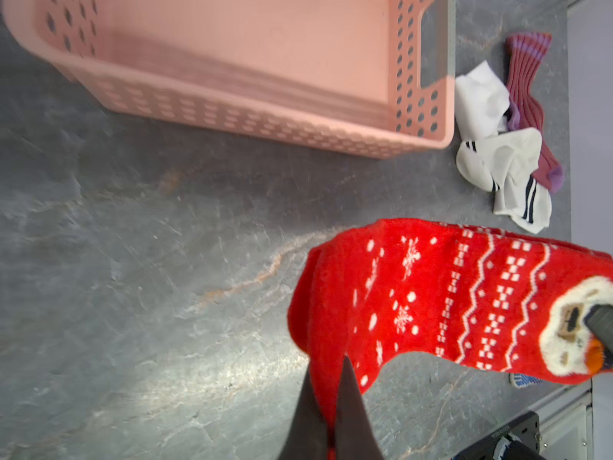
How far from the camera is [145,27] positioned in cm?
21.2

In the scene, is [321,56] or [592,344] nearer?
[592,344]

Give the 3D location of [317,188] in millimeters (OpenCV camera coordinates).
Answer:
(13, -41, 273)

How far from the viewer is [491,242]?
0.479 ft

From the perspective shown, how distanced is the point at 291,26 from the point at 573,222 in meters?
0.618

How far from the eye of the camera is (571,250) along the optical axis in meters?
0.138

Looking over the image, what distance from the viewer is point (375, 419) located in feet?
0.986

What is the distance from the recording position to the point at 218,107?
0.587 feet

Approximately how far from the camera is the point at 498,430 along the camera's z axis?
39.0 centimetres

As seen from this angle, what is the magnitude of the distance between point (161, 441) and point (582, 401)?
75.1 centimetres

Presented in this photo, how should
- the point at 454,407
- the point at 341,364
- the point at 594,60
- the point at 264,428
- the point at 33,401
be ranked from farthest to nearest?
the point at 594,60 > the point at 454,407 > the point at 264,428 > the point at 33,401 > the point at 341,364

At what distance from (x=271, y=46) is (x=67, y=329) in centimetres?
27.6

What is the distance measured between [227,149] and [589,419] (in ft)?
2.742

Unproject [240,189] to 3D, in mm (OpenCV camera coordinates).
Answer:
(-61, -35, 244)

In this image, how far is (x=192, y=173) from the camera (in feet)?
0.753

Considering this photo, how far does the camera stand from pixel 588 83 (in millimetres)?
465

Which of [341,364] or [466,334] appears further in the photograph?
[466,334]

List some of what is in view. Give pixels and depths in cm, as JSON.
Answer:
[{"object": "white striped socks", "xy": [508, 167], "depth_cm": 36.9}]
